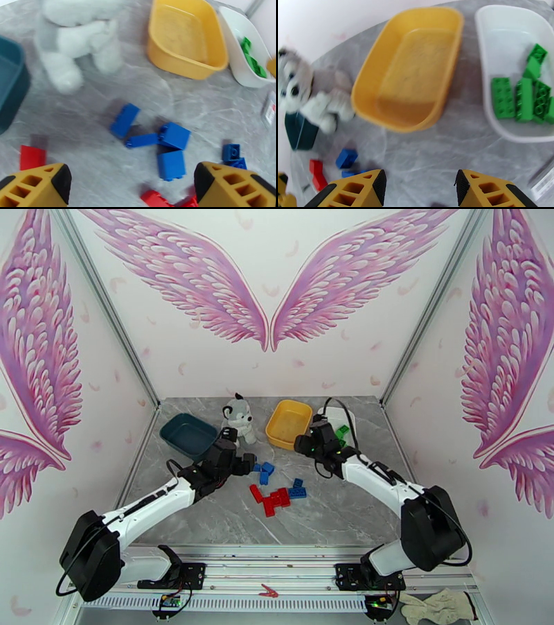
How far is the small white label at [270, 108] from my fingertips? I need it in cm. approximately 42.7 centimeters
